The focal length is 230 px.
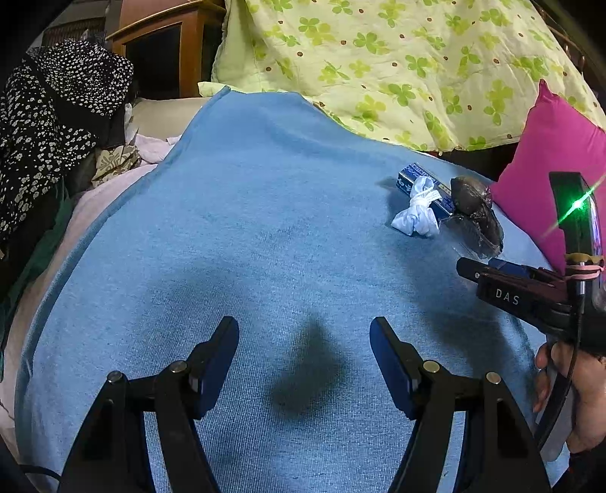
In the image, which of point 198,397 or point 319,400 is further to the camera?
point 319,400

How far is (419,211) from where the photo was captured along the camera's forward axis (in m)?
0.236

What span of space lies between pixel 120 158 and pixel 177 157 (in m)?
0.151

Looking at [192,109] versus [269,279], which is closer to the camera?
[269,279]

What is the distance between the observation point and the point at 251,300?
7.00 inches

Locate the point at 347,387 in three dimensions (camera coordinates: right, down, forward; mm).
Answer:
(30, 85, 138)

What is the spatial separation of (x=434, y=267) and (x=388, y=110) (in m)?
0.627

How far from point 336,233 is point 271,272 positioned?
88mm

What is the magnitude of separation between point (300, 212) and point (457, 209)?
19.6cm

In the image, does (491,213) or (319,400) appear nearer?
(319,400)

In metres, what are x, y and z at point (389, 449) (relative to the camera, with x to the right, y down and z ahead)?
(0.057, 0.123, 0.107)

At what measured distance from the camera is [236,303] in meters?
0.174

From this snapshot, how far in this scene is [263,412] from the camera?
12.1 cm

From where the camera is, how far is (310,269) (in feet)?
0.681

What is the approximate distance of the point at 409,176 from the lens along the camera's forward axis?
0.903ft

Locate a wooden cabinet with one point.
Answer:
[159, 33]

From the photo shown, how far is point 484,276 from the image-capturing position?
13.2 centimetres

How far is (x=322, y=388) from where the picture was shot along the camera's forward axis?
0.137 metres

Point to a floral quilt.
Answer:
[397,56]
